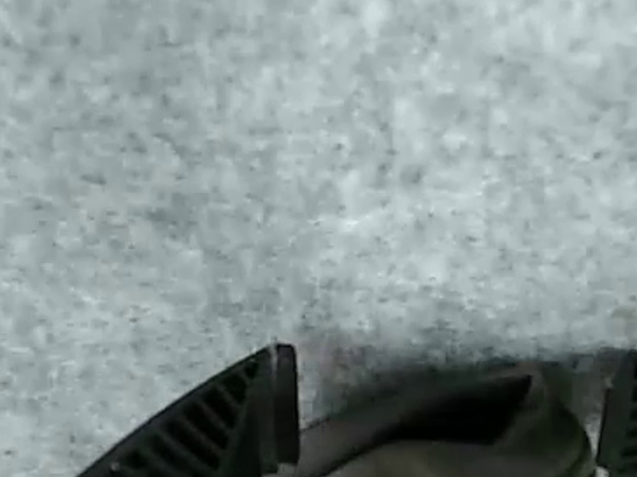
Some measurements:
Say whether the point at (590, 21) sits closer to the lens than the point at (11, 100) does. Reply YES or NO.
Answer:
YES.
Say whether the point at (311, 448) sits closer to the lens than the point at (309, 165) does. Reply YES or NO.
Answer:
NO.
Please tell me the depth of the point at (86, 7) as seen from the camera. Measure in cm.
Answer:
Looks like 10 cm.
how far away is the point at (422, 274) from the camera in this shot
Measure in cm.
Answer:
It's roughly 12 cm from the lens.
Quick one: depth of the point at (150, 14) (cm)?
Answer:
Around 10 cm.
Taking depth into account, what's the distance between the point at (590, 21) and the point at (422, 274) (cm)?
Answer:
It's about 4 cm.
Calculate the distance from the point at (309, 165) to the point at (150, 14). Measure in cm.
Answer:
Roughly 3 cm in a straight line.
